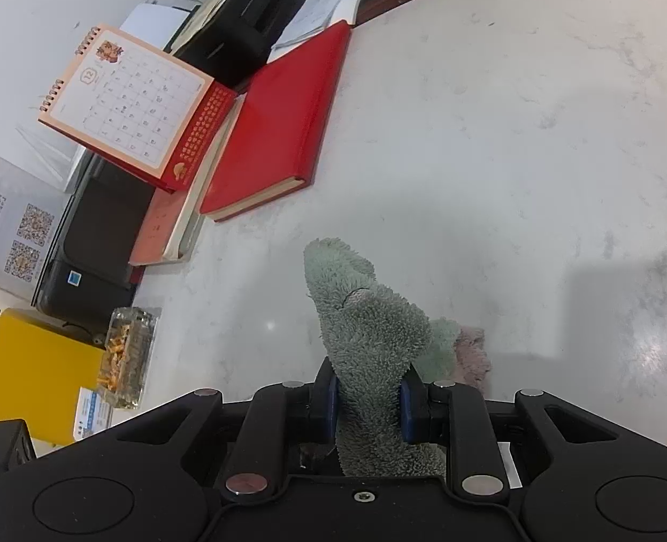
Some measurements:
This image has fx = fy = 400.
[request] Does the camera see the surface at (201, 1) from a shorter distance than the surface at (345, 285)?
[reply] No
[request] Compute the norm of the vector from the surface at (457, 62) to the surface at (75, 389). Use centimeters. Round it. Say it as you would aloud.
[reply] Seventy-one centimetres
[request] How much distance separates the camera from the surface at (75, 389)? Use centimeters. Round it. Say it as you would aloud.
[reply] Fifty-six centimetres
[request] Estimate the distance that separates the surface at (345, 285) and the surface at (483, 37). Use centimeters. Round it. Say it as you would aloud.
[reply] Twenty-nine centimetres
[request] Between the surface at (427, 133) and the surface at (338, 224), how far is it? Use centimeters. Round it. Say it as you would aloud.
[reply] Ten centimetres
[request] What's the camera's distance to the surface at (483, 37)? Use centimeters. Round it. Say it as you would aloud.
[reply] Twenty-eight centimetres
[request] I need to know if the surface at (338, 224) is closer than 20 centimetres to the camera.
[reply] No
